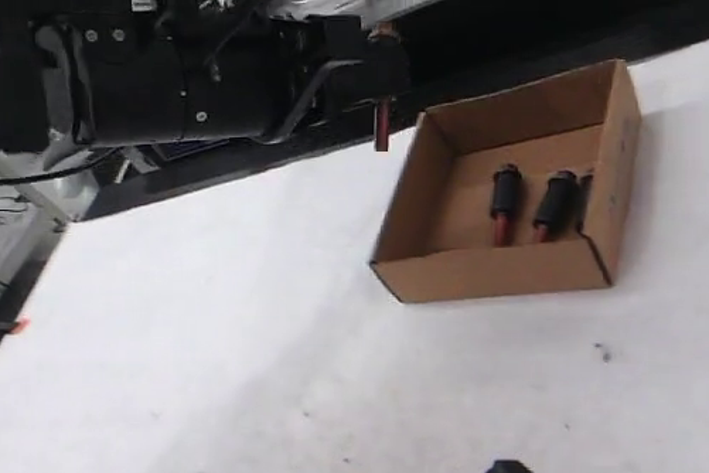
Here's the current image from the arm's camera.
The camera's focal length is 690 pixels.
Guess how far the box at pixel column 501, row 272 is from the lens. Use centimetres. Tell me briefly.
The camera sees the box at pixel column 501, row 272 at a depth of 42.6 cm.
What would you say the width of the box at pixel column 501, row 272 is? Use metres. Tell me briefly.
The estimated width of the box at pixel column 501, row 272 is 0.158 m.
